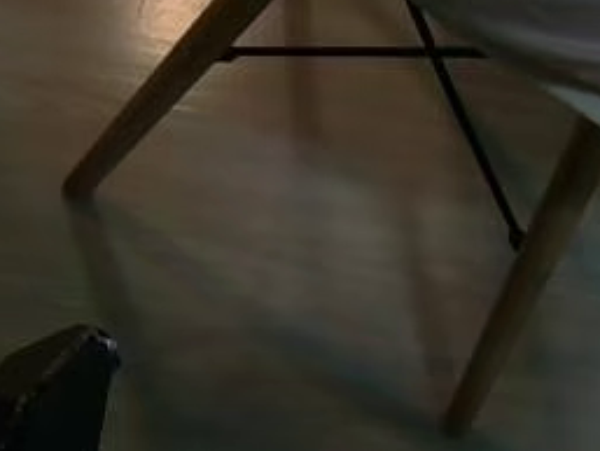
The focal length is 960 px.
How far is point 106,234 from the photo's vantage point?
788 mm

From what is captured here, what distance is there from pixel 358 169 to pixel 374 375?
0.185m

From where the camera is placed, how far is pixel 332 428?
78.2 cm

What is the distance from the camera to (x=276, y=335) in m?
0.794

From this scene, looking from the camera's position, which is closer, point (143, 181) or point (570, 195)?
point (570, 195)

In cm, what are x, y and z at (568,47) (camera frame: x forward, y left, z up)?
(33.7, -9.3, 6.1)

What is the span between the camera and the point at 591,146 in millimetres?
544

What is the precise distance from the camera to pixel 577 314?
874mm

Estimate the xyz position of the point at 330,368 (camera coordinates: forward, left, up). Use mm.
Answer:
(797, -25, -118)

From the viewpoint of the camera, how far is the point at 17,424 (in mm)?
84

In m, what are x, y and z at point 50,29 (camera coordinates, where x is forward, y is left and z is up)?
(0.853, 0.214, 0.168)

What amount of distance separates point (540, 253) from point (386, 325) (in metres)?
0.230

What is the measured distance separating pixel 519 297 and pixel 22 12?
1.615ft

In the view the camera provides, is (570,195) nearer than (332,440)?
Yes

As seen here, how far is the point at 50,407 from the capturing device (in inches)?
3.59

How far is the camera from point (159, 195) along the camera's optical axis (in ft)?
2.661

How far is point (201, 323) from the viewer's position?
0.781 m

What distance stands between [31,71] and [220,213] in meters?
0.200

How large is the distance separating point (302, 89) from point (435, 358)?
0.267 metres

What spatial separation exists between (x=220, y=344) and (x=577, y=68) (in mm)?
472
